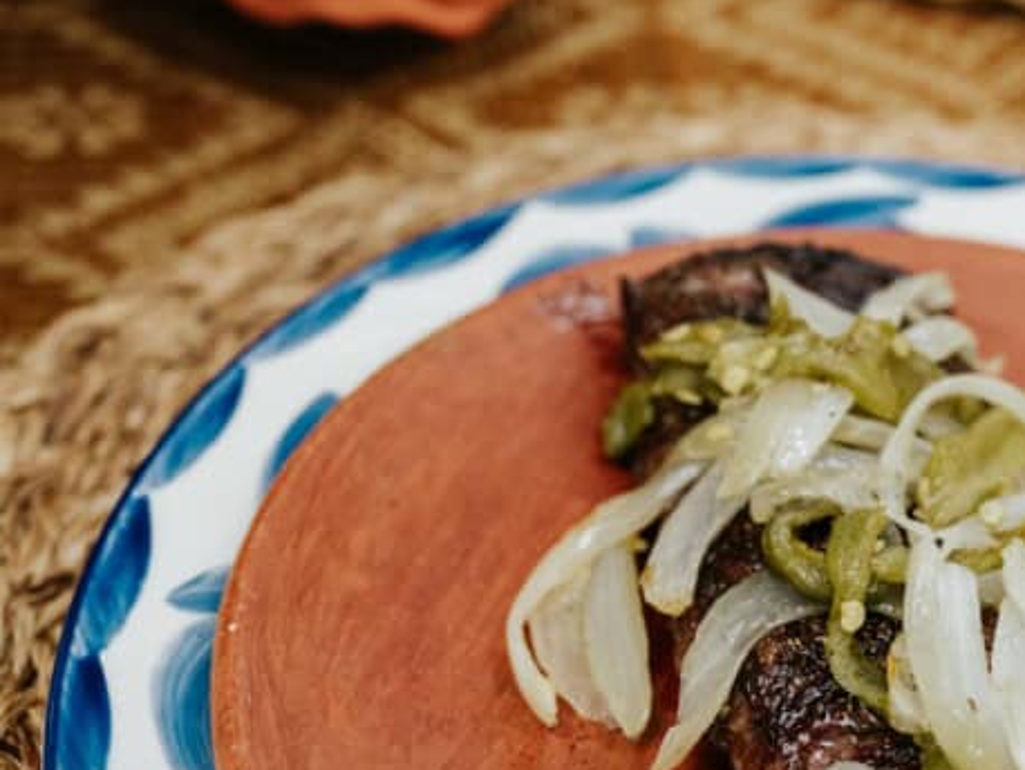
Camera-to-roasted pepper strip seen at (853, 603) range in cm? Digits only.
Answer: 56.9
